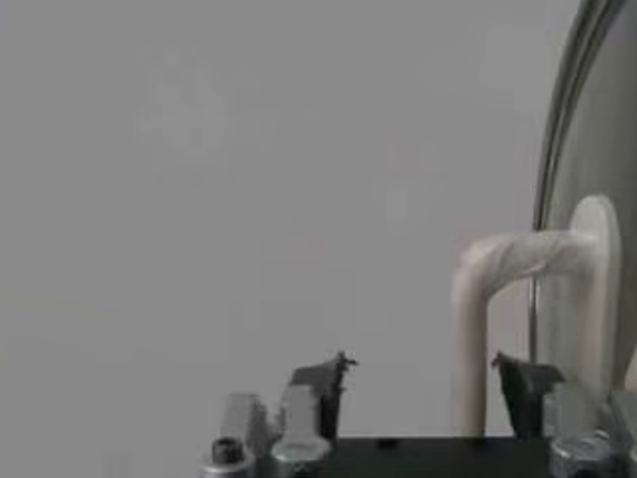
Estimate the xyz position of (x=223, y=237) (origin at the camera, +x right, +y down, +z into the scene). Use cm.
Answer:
(-7.7, -0.2, 55.4)

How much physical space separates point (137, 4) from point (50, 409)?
0.341 m

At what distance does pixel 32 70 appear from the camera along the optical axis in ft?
1.858

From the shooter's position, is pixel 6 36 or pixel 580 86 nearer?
pixel 580 86

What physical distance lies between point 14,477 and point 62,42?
14.18 inches

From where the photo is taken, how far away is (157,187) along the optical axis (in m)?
0.557

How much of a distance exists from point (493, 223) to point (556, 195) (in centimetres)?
24.8

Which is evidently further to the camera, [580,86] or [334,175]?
[334,175]

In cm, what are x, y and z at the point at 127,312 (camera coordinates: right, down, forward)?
(-15.5, 6.0, 55.9)

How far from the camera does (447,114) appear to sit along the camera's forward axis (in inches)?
21.16

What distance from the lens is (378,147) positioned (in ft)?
1.782

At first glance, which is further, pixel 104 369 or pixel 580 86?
pixel 104 369

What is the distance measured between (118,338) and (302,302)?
0.154 meters

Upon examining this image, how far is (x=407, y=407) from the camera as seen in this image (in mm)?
545

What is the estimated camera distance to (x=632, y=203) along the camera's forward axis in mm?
286

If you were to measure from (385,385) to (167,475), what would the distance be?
19.5cm

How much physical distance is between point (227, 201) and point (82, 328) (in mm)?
158

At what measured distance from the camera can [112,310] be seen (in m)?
0.560

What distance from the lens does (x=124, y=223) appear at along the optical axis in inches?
21.98

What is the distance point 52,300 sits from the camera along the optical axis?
0.563m

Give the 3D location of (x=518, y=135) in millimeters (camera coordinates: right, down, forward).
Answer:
(168, -86, 533)
